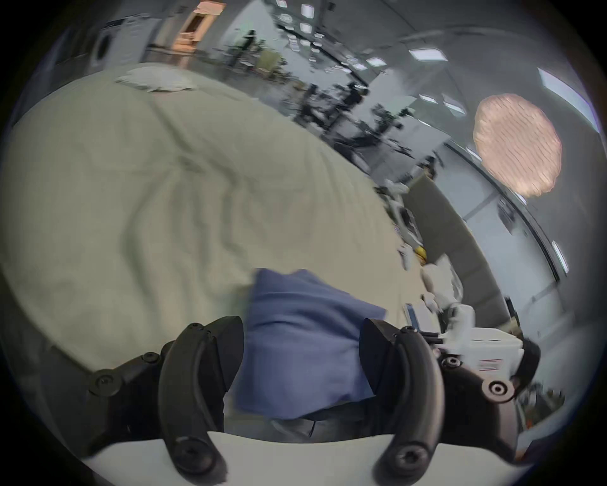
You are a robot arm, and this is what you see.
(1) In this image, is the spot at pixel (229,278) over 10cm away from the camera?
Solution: Yes
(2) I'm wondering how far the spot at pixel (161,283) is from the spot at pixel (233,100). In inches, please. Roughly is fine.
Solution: 30in
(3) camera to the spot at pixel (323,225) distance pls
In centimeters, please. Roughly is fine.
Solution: 41cm
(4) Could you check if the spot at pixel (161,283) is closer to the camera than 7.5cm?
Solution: No
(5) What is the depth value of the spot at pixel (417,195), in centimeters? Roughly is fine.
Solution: 110cm
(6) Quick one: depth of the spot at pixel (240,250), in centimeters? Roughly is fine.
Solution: 23cm
